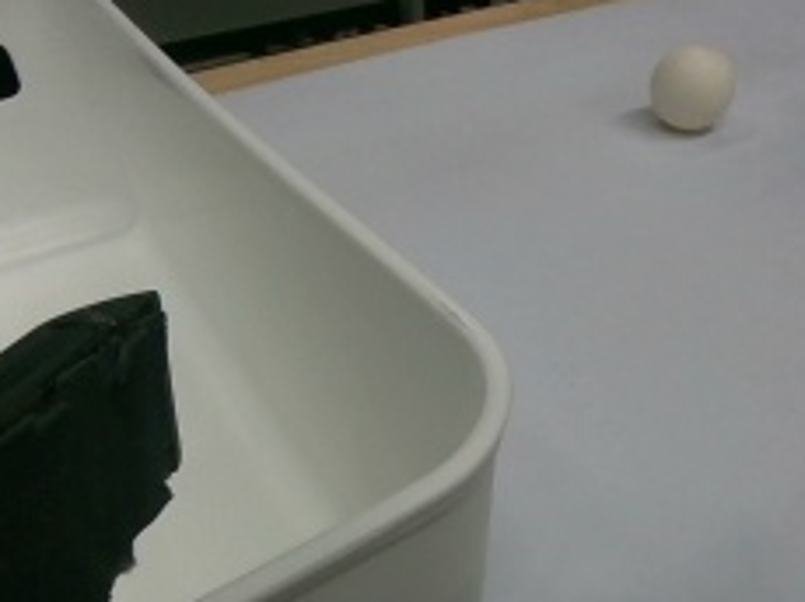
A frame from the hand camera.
What gripper opening do I need for the ball? Reply in plain English. I'd put it at 0.037 m.
